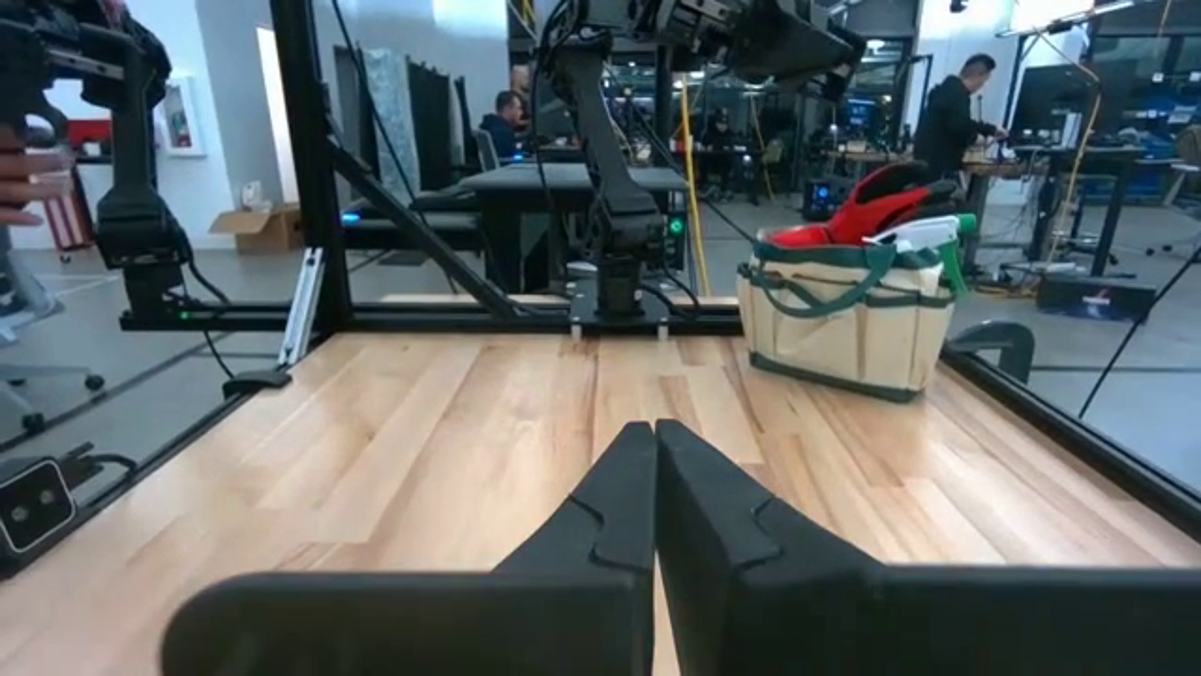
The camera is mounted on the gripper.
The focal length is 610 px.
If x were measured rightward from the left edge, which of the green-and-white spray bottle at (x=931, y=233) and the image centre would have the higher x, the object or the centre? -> the object
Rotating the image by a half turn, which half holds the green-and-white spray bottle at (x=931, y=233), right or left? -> left
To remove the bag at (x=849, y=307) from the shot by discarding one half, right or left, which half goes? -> right
